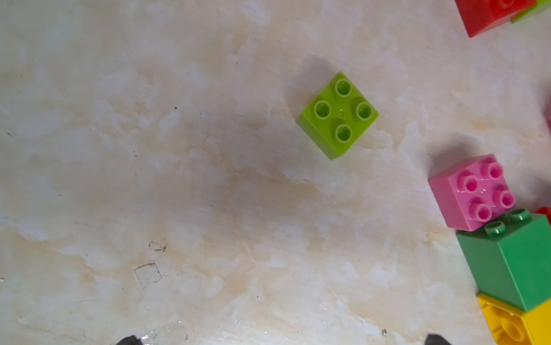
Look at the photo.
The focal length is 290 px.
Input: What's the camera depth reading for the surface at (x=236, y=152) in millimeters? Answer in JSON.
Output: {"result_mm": 171}
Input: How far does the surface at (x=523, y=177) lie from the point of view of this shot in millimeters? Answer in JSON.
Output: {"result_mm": 187}
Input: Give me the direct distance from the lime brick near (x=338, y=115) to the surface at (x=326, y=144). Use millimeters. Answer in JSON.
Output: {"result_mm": 15}
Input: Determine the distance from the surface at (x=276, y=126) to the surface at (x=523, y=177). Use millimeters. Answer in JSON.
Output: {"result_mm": 163}
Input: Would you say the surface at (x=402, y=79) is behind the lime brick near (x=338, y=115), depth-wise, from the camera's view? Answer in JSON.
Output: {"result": true}
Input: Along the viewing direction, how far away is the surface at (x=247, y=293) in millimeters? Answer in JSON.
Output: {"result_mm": 166}
